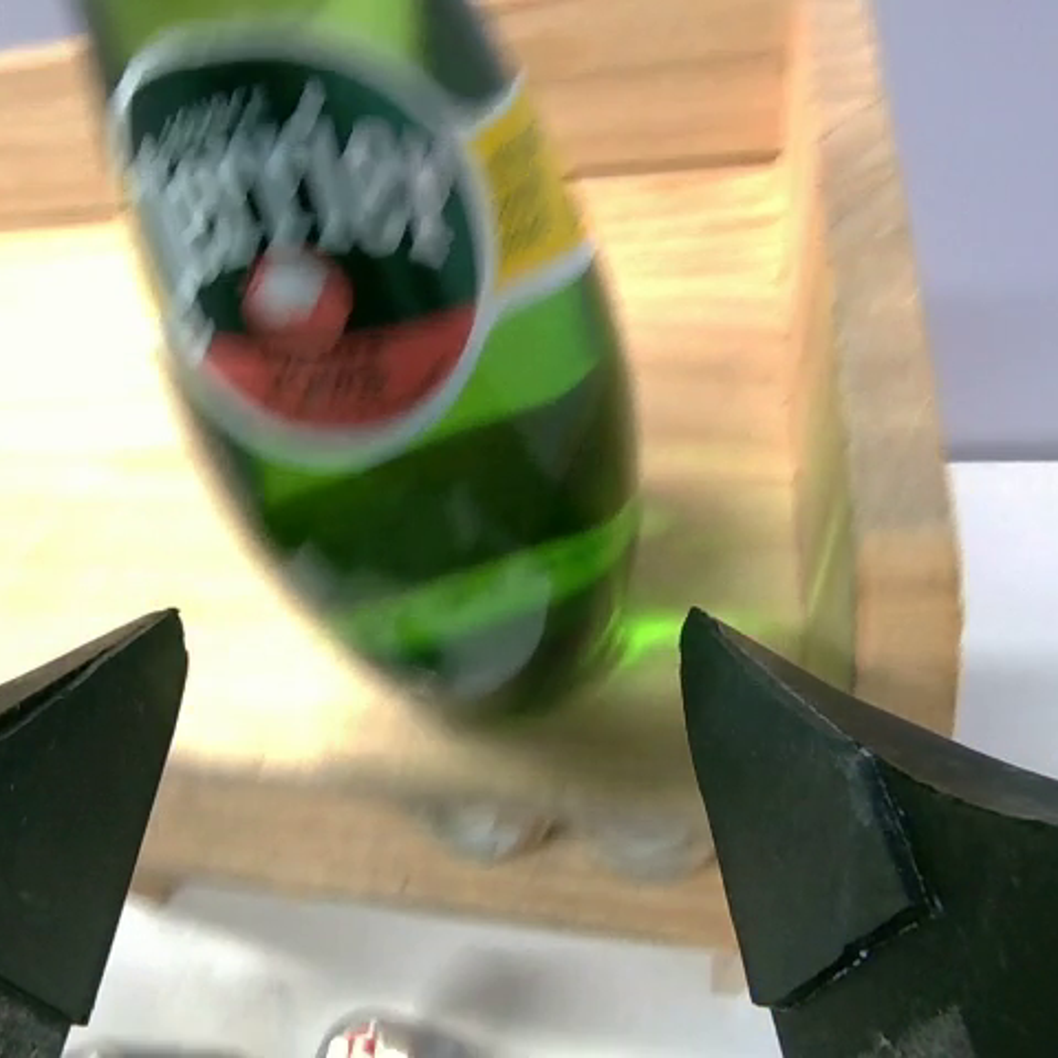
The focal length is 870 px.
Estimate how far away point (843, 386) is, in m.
0.15
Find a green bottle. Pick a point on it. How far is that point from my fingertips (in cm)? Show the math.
Where the fingertips would meet: at (427, 632), depth ≈ 14.9 cm
Green bottle: at (400, 373), depth ≈ 9.4 cm
Forward = object depth − fingertip depth = 9.4 − 14.9 = -5.5 cm
Right of the fingertips ≈ -0.1 cm
Down from the fingertips ≈ -3.5 cm
Total distance = √(forward² + right² + down²) = √((-5.5)² + (-0.1)² + (-3.5)²) = 6.5 cm
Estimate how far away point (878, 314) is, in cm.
15.4
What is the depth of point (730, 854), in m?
0.12
